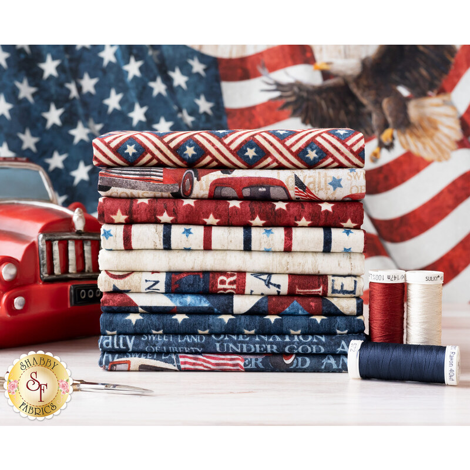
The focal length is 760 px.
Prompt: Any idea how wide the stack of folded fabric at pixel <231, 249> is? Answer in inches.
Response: That'd be about 6.0 in.

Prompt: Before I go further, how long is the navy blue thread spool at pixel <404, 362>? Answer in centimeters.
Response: Somewhere around 6.0 cm.

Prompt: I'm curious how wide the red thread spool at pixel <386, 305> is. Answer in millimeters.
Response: My estimate is 21 mm.

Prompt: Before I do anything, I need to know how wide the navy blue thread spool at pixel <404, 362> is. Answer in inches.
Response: Close to 0.8 in.

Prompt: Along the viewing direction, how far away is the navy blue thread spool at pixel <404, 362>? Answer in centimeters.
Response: It's roughly 41.2 cm from the lens.

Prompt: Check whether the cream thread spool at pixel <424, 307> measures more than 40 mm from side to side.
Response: no

